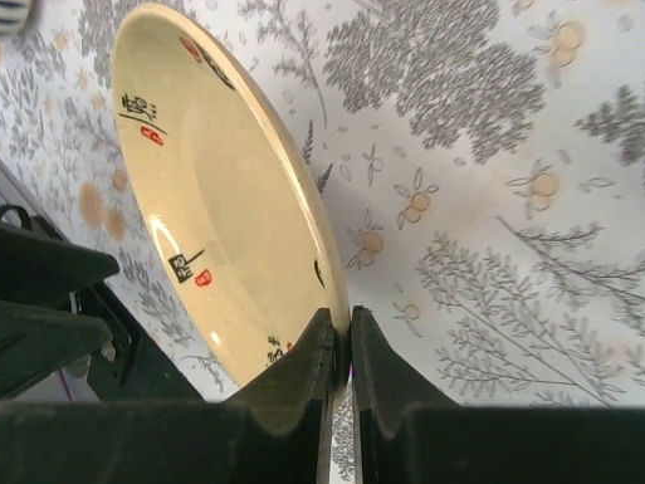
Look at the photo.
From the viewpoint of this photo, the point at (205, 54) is 13.9 cm away.
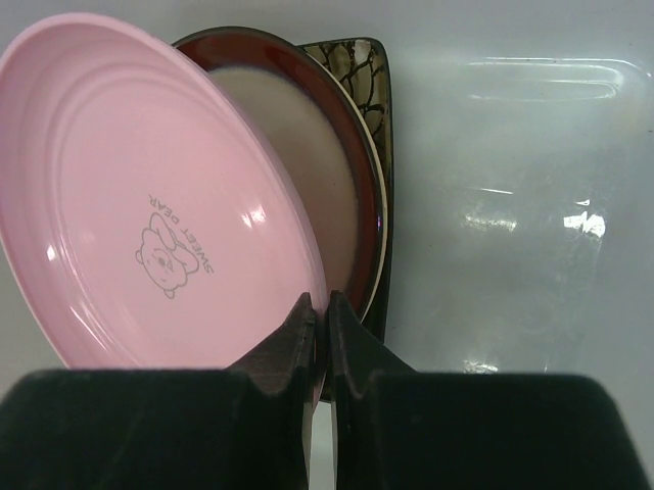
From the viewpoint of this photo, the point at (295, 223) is 11.9 cm away.
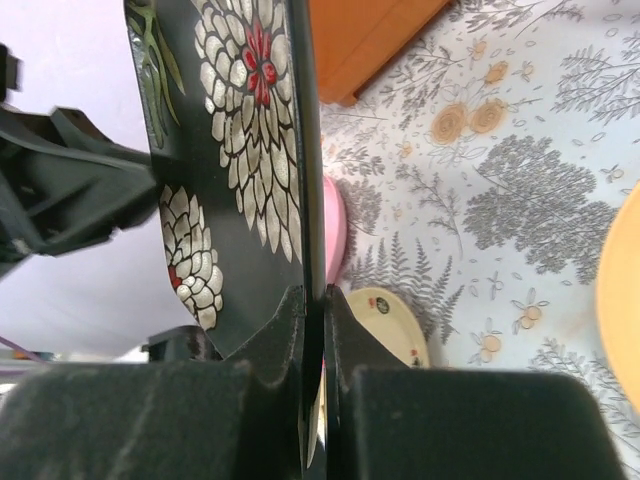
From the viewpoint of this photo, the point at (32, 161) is 23.9 cm away.
